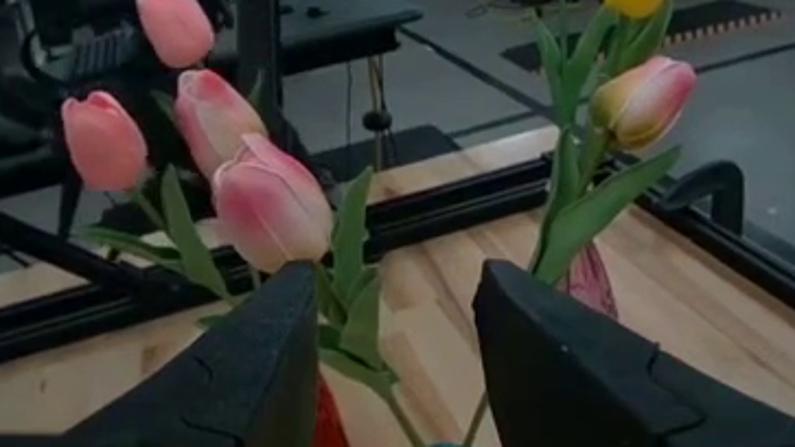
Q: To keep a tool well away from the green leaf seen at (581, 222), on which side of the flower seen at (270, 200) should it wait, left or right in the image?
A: Left
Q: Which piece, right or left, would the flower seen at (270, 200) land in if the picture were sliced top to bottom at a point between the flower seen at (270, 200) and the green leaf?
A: Left
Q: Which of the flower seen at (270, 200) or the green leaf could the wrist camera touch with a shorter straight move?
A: The flower
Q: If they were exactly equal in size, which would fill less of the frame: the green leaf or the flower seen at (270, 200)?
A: The green leaf
